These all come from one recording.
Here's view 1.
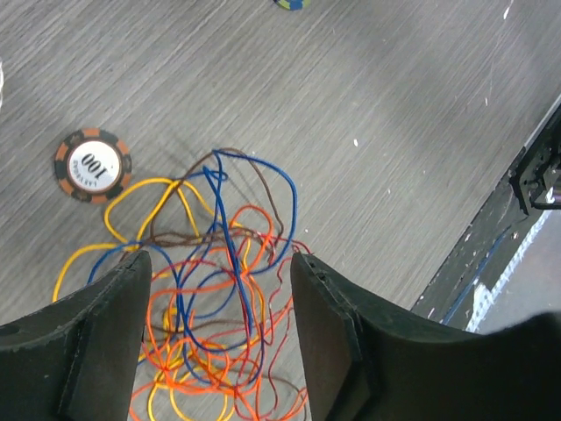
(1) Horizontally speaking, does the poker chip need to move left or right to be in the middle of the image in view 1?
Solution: right
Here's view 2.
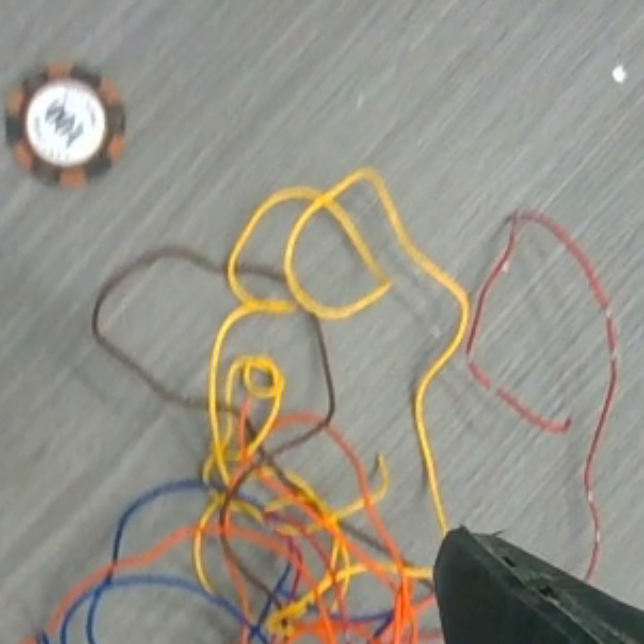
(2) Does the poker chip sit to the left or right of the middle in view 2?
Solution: left
